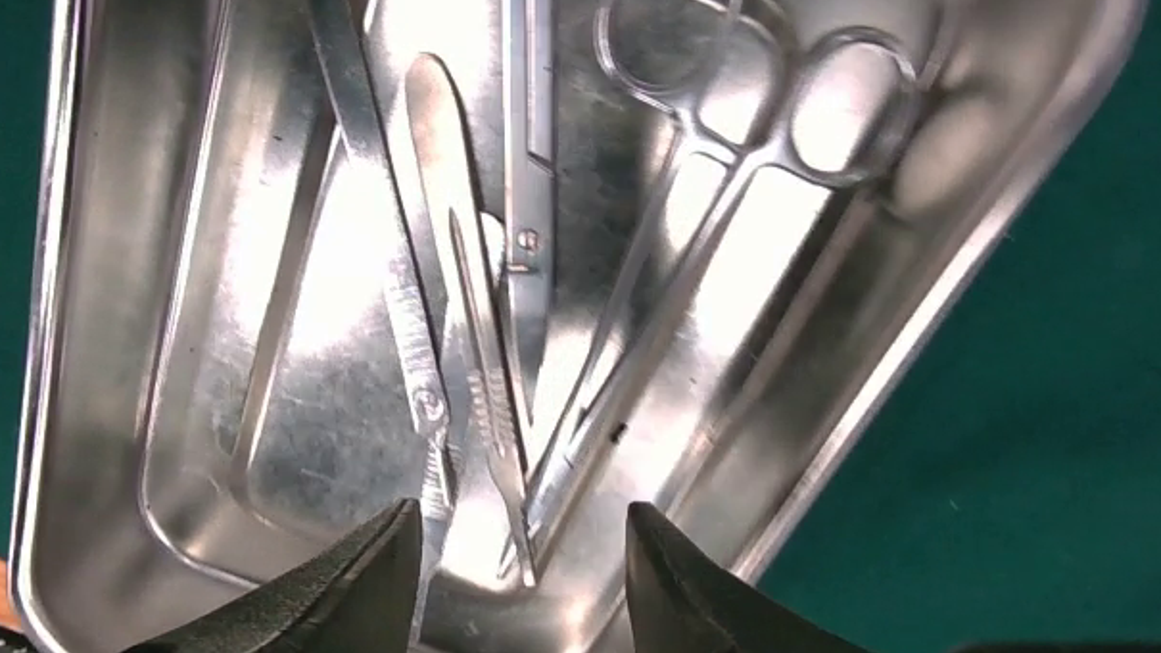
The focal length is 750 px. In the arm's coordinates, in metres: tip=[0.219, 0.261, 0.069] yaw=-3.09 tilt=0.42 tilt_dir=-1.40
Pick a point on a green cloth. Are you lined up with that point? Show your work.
Green cloth: at (1000, 506)
Going straight down, the gripper lands at: (539, 413)
Gap right in the picture ≈ 0.125 m
Gap up in the picture ≈ -0.023 m
Picture right, in the arm's axes = (cos(yaw), sin(yaw)) = (cos(-3.09), sin(-3.09)) = (-0.999, -0.052)
Picture up, in the arm's axes = (-sin(yaw), cos(yaw)) = (0.052, -0.999)
Move = gap right · picture right + gap up · picture up = 0.125 · (-0.999, -0.052) + (-0.023) · (0.052, -0.999) = (-0.126, 0.016) m
Target = tip + move = (0.219, 0.261) + (-0.126, 0.016) = (0.093, 0.277) m
Distance to move = √((-0.126)² + 0.016²) = 0.127 m
Lined up (within 0.02 m)? 0.127 ≥ 0.02, so no
